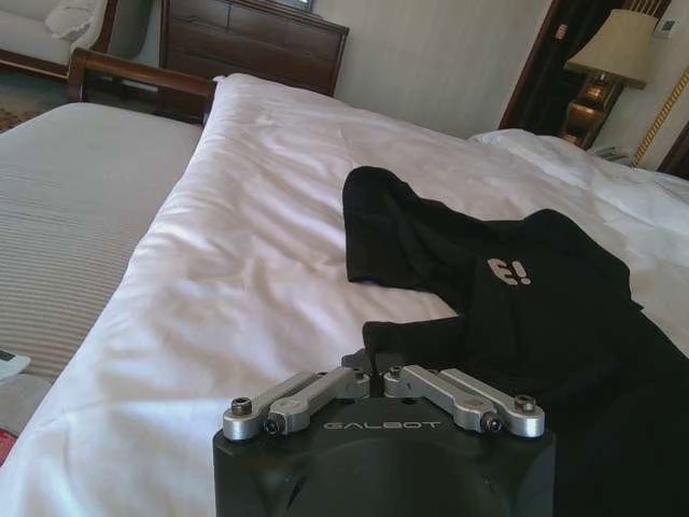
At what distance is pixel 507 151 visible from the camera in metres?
1.689

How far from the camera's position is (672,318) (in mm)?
657

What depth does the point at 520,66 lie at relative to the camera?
345.1 centimetres

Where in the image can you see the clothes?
(517, 312)

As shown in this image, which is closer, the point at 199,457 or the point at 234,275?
the point at 199,457

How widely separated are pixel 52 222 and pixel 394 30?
3.126 m

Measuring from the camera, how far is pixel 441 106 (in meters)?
3.533

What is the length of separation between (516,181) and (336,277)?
2.637 feet

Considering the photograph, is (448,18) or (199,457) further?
(448,18)

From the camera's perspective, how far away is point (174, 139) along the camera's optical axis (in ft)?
4.097

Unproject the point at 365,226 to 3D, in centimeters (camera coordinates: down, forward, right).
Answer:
(-5.2, 58.9, 2.8)

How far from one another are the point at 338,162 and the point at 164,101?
8.019ft

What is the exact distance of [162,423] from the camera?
0.273m

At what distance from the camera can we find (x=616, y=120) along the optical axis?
2.466m

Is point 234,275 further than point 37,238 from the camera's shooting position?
No

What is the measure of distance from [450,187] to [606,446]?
2.272ft

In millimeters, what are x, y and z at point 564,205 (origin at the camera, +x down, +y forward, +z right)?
(-144, 1029, 535)

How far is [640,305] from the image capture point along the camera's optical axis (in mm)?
601
